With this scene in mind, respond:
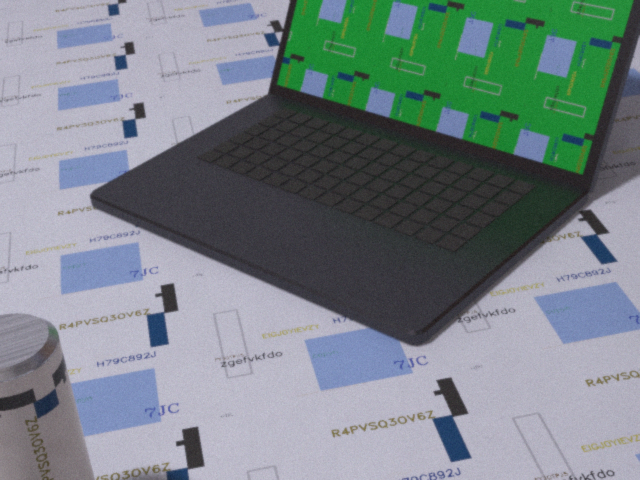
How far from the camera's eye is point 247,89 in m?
1.09

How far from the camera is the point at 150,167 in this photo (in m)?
0.95

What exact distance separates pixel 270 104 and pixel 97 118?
0.17 meters

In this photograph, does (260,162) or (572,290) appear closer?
(572,290)

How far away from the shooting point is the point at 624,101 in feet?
3.32

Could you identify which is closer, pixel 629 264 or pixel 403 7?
pixel 629 264

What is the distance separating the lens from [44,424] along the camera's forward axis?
0.55m

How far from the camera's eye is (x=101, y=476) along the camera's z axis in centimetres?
65.7

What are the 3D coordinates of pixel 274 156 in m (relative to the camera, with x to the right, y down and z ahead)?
(-0.038, -0.070, 0.949)

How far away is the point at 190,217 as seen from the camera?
2.870 feet

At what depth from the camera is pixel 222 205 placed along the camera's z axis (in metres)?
0.89

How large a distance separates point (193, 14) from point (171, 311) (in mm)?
576

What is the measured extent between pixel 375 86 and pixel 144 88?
0.850 ft

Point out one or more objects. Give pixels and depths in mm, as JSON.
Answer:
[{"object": "laptop", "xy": [398, 152], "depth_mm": 936}]

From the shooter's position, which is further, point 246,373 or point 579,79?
point 579,79

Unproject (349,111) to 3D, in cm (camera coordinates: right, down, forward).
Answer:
(2.6, -11.4, 100.1)

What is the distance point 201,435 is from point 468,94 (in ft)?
1.29

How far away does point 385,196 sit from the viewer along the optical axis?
87.7 centimetres
